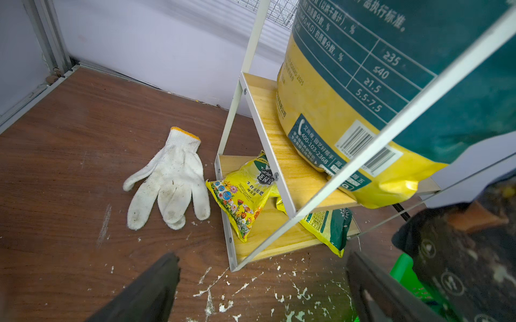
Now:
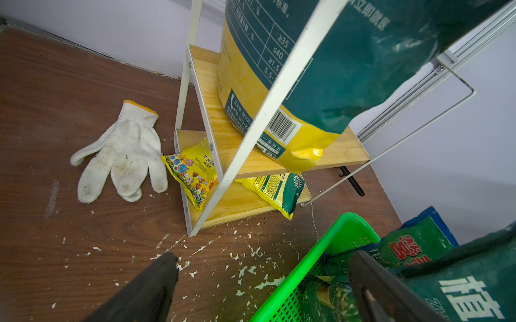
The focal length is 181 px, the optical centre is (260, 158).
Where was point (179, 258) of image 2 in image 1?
[222, 297]
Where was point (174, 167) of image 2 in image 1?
[219, 193]
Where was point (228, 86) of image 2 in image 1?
[295, 110]
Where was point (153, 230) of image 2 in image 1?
[196, 262]
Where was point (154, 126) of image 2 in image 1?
[197, 151]
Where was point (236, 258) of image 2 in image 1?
[282, 300]
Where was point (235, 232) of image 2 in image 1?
[278, 268]
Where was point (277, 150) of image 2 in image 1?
[359, 182]
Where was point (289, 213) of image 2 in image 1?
[340, 249]
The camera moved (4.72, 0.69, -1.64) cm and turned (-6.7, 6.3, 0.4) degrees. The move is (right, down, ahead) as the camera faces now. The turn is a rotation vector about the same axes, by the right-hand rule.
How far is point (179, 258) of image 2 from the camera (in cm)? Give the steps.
Match in image 1: (222, 297)
Lens distortion: small, but non-square pixels can throw off triangulation
Estimated depth ≈ 29.4 cm
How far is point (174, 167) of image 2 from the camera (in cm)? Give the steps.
Match in image 1: (219, 193)
Lens distortion: small
Without the rotation = (219, 193) rotated by (6.7, -6.3, -0.4) degrees = (198, 173)
Parallax in x = 198 - 174 = 24 px
Pixels from centre = 198 - 260 = -62 px
Depth = (focal length · move right - pixels from centre · move ahead) / parallax = (181 · 4.72 - (-62) · (-1.64)) / 24 = (854.32 - 101.68) / 24 = 752.64 / 24 = 31.4 cm
